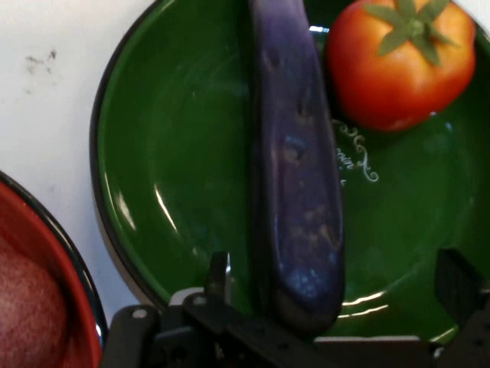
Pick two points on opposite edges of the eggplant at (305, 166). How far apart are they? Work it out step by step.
Real span ≈ 4.1 cm
Edge pixels: (252, 167), (336, 166)
Span in pixels = √((336 − 252)² + (167 − 166)²) = 84 px
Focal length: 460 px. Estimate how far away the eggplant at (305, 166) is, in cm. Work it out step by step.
Depth = focal length × real span ÷ span in pixels = 460 × 4.1 ÷ 84 = 22.5 cm
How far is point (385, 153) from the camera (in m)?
0.263
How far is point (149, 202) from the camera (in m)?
0.232
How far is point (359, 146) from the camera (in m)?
0.264
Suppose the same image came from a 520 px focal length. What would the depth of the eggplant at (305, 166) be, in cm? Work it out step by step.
Depth = focal length × real span ÷ span in pixels = 520 × 4.1 ÷ 84 = 25.4 cm
